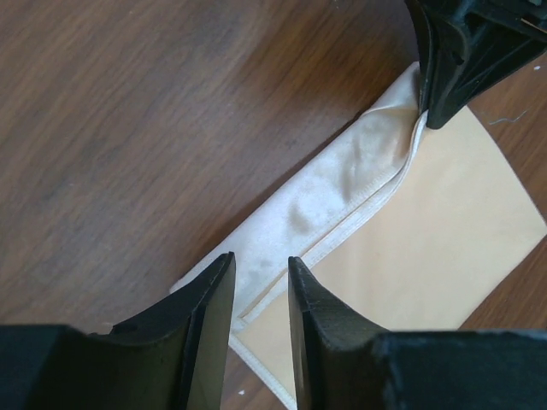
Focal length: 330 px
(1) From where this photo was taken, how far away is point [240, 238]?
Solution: 8.9 inches
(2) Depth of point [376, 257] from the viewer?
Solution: 9.7 inches
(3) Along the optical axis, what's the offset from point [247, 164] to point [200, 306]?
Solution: -5.5 inches
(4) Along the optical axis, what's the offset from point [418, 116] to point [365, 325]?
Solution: -6.6 inches
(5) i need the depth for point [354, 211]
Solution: 9.4 inches
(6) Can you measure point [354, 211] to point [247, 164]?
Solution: 3.3 inches
